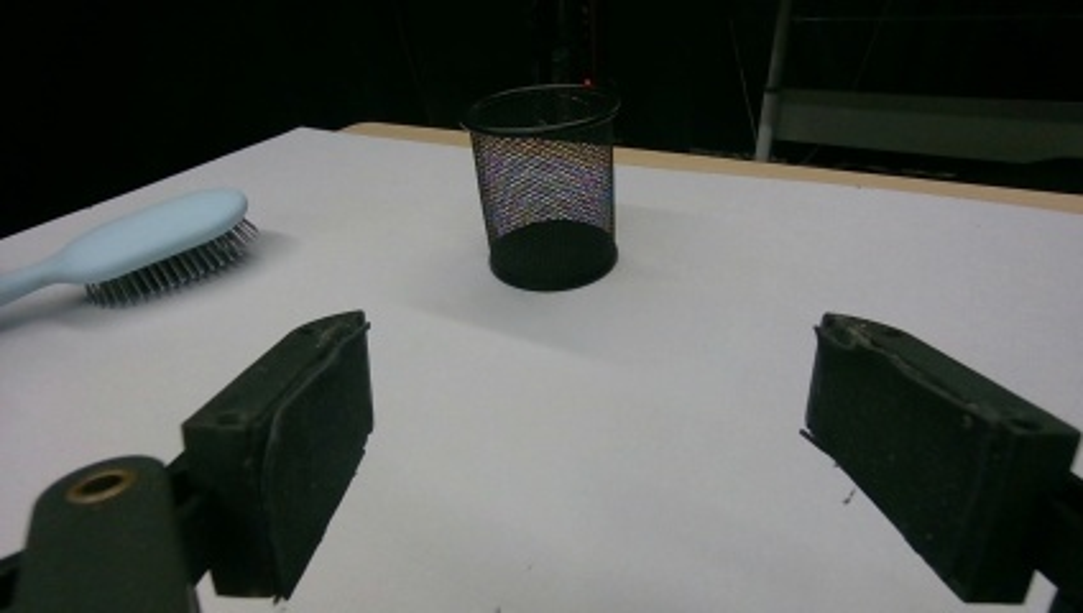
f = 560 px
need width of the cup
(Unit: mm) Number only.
75
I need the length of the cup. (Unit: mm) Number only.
128
